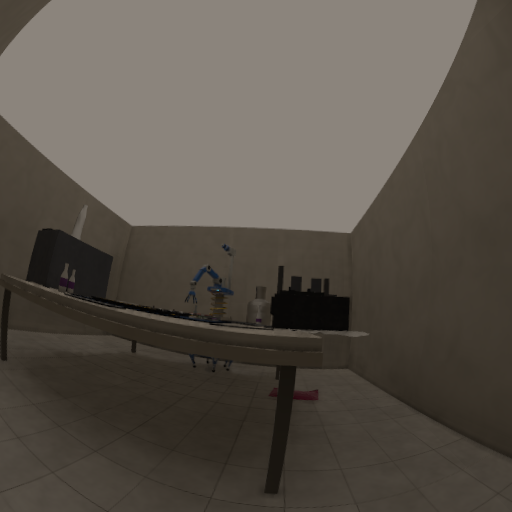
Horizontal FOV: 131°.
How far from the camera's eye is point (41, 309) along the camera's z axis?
2236mm

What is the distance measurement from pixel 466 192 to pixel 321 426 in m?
1.992

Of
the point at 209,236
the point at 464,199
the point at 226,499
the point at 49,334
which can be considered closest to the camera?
the point at 226,499

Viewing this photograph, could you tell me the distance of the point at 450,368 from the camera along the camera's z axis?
40.60 inches

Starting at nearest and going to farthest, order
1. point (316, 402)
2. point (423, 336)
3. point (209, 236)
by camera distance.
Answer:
point (423, 336)
point (316, 402)
point (209, 236)

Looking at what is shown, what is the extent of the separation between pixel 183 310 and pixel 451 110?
4.674 m

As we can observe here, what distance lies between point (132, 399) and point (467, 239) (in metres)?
2.775

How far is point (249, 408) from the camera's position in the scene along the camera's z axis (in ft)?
5.348

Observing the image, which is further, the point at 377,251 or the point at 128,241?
the point at 128,241

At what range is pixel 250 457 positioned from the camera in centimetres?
87.3

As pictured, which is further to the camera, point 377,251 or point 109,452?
point 377,251

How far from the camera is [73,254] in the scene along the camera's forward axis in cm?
173.6

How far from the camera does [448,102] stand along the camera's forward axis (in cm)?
98.1

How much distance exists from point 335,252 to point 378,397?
2.728m

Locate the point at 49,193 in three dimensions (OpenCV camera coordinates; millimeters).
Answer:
(-3185, -964, 2308)

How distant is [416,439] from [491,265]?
1.190 m

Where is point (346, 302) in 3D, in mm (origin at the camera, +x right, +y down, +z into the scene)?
(553, 284, 1272)

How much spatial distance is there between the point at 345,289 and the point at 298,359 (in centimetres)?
344.9

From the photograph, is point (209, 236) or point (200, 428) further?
point (209, 236)

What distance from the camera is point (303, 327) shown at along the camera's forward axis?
1258 millimetres

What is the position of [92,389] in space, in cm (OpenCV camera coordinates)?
(-134.1, 109.5, 125.5)

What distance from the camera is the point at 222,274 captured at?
13.484 feet

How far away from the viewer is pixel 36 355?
135.1cm
